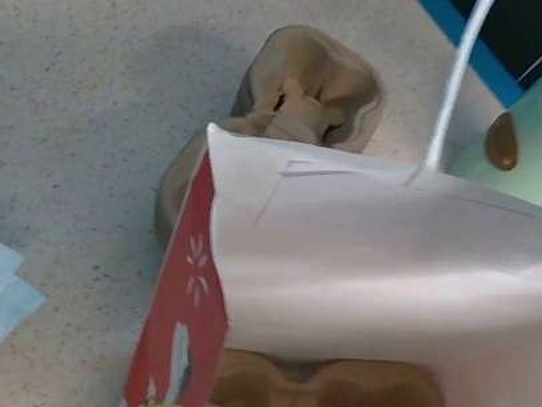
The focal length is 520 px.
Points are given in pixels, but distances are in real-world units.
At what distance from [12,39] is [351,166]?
1.297 ft

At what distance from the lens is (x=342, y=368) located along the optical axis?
346 mm

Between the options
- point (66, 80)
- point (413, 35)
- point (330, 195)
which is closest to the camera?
point (330, 195)

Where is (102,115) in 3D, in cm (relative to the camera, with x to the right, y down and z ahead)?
(-13.5, -7.0, 44.2)

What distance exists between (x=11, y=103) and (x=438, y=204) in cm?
36.6

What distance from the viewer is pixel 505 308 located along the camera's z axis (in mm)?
247

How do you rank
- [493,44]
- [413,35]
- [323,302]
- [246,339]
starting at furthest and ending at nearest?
[493,44] > [413,35] > [246,339] > [323,302]

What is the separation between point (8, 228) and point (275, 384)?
0.695ft

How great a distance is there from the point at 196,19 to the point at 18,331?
12.95 inches

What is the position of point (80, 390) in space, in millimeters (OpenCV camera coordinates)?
(-121, 120, 339)

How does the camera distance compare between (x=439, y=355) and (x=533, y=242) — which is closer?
(x=533, y=242)

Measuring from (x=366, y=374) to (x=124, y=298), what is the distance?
17.8 cm

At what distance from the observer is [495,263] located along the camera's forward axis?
0.201 metres

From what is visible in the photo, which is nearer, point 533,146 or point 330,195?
point 330,195

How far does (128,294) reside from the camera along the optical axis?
378 millimetres

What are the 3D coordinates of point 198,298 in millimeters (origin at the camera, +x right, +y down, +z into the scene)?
(-21, 28, 153)

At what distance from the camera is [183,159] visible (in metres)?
0.337

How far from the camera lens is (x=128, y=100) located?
457 mm

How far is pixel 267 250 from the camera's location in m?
0.203

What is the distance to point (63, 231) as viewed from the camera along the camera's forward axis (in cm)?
38.6

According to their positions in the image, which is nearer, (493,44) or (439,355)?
(439,355)

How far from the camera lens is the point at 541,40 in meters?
0.625
